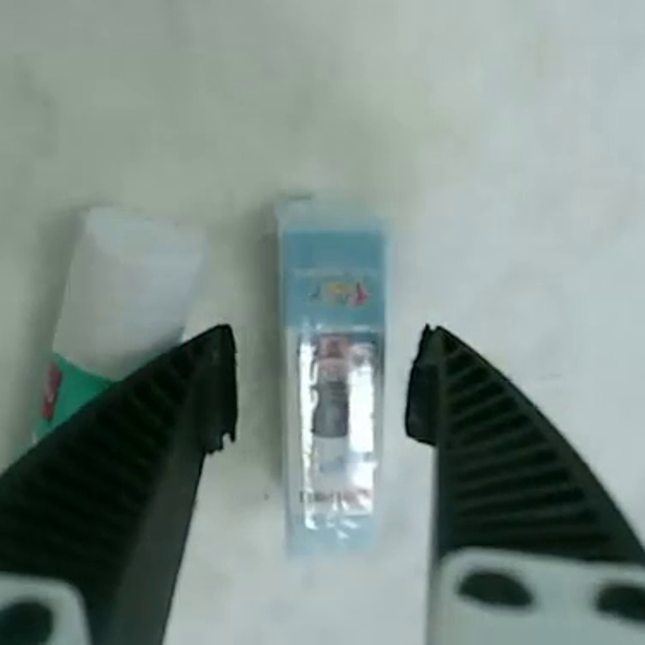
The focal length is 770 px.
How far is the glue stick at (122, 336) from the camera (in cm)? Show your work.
Actual span ≈ 1.9 cm
Opposite edges: (56, 321), (168, 347)
Span in pixels = sqrt((168 - 56)^2 + (347 - 321)^2) = 115 px
Depth = focal length * actual span / span in pixels = 770 * 1.9 / 115 = 12.7 cm
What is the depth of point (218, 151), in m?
0.13
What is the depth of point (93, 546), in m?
0.09
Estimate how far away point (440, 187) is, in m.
0.13
